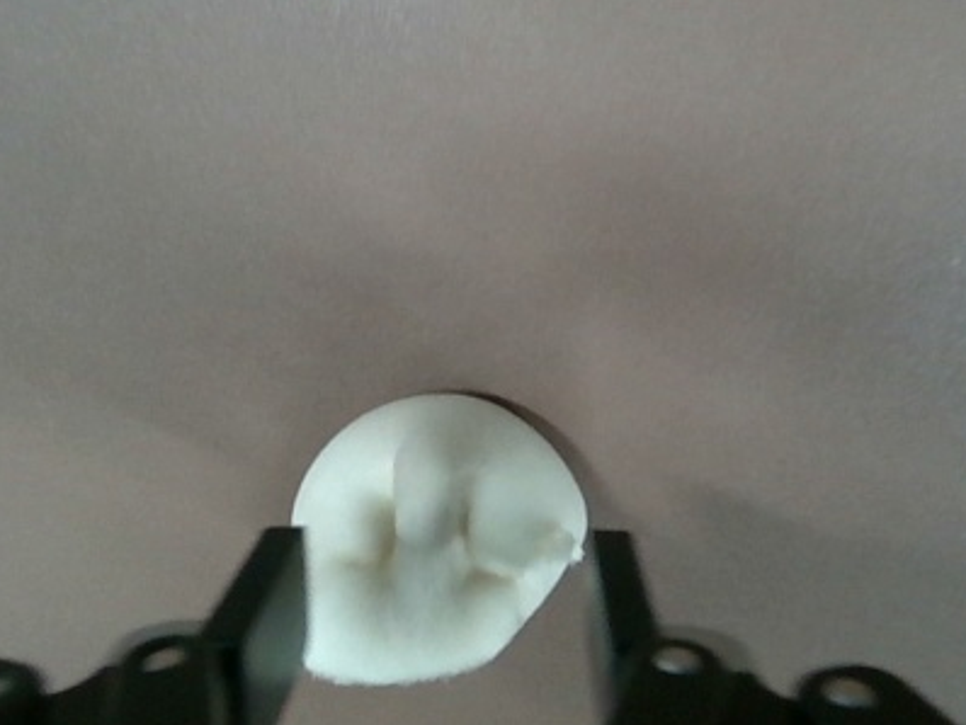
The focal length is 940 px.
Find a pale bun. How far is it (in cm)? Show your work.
Pixel: (435, 517)
Edges: (429, 393), (453, 676)
Apparent size = √((453 - 429)² + (676 - 393)²) = 284 px
Actual size ≈ 5.3 cm
Distance from the camera = focal length · actual size / apparent size = 940 · 5.3 / 284 = 17.5 cm
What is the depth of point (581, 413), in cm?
19.2
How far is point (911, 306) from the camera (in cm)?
18.0
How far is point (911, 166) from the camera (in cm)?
17.5
